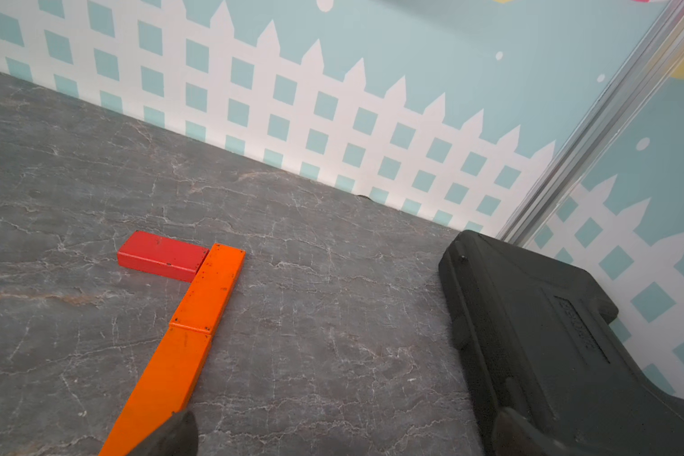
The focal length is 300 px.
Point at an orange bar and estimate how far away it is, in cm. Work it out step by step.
Pixel: (159, 397)
Endpoints: (149, 361), (194, 386)
Size in pixels = √((194 − 149)² + (386 − 361)²) = 51 px
Real size ≈ 3.2 cm
Depth = focal length × real size / size in pixels = 300 × 3.2 / 51 = 18.8 cm
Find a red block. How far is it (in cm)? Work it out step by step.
Pixel: (153, 254)
Endpoints: (157, 274), (166, 237)
Size in pixels = √((166 − 157)² + (274 − 237)²) = 38 px
Real size ≈ 3.2 cm
Depth = focal length × real size / size in pixels = 300 × 3.2 / 38 = 25.3 cm
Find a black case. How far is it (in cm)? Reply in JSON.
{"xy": [547, 363], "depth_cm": 23.2}
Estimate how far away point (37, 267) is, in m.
0.225
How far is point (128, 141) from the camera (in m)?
0.379
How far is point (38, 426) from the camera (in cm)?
16.2
